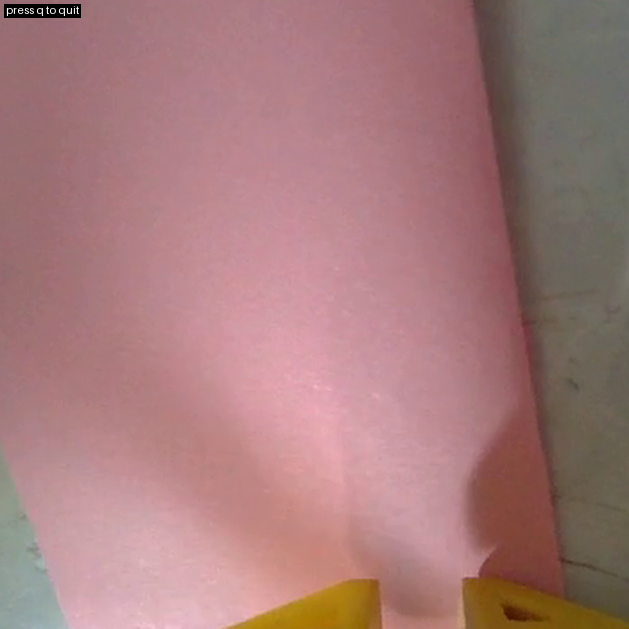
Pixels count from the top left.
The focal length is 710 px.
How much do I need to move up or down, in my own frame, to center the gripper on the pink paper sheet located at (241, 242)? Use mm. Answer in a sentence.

The TCP, moving up or down in the tool frame to center on the pink paper sheet located at (241, 242), needs to go 46 millimeters up.

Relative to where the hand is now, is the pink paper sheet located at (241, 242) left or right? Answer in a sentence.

Horizontally, the pink paper sheet located at (241, 242) is offset from the gripper to the left.

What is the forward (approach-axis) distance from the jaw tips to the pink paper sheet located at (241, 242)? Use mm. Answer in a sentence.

The forward distance from the fingertips along the gripper's pointing direction to the pink paper sheet located at (241, 242) is 16 millimeters.

